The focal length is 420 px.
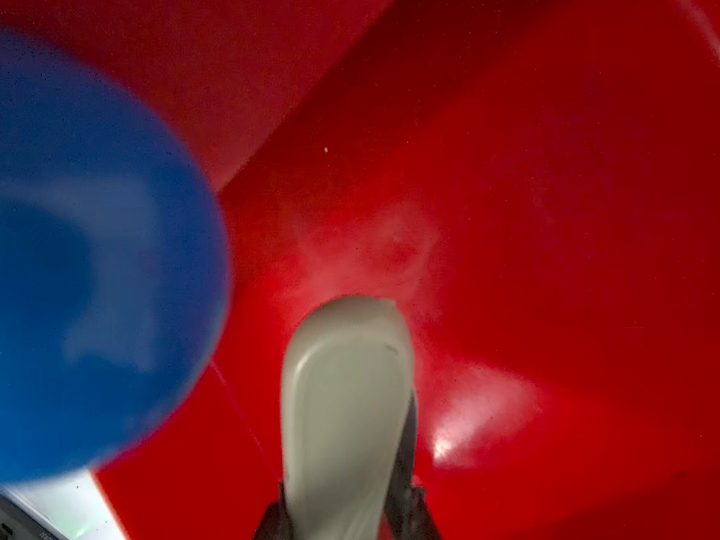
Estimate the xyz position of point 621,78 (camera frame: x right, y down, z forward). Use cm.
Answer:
(6.5, -4.4, 10.9)

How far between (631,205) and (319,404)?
9.5 cm

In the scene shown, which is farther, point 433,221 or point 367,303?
point 433,221

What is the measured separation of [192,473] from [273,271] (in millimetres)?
67

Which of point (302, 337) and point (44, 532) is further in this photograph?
point (44, 532)

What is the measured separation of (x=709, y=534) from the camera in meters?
0.10

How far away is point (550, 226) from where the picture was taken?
119 millimetres

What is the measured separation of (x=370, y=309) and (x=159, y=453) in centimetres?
10.0

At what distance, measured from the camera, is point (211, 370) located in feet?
0.53

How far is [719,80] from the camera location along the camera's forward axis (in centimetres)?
10.3

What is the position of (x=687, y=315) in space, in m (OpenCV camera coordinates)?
(0.084, 0.011, 0.111)

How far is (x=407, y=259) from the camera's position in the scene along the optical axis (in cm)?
13.4

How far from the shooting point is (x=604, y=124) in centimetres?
11.2

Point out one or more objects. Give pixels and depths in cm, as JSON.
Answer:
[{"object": "held grey-olive knife", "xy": [346, 402], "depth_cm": 7.0}]

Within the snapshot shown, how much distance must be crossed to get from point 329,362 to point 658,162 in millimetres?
98

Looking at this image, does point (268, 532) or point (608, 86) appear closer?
point (268, 532)

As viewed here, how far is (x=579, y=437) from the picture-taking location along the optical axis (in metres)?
0.12

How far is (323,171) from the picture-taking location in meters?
0.14
